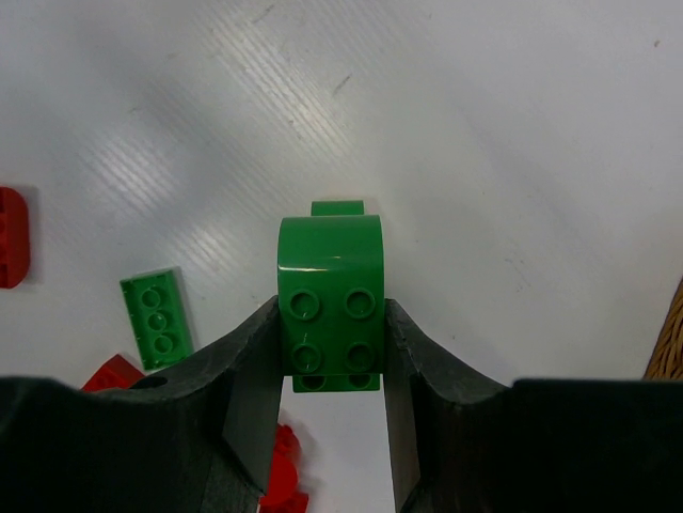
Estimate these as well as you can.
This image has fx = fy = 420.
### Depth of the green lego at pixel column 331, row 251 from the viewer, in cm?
14.2 centimeters

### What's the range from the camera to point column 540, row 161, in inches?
11.0 inches

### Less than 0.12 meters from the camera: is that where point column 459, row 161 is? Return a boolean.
False

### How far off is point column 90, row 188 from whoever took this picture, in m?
0.268 meters

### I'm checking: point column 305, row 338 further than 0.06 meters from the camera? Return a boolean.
True

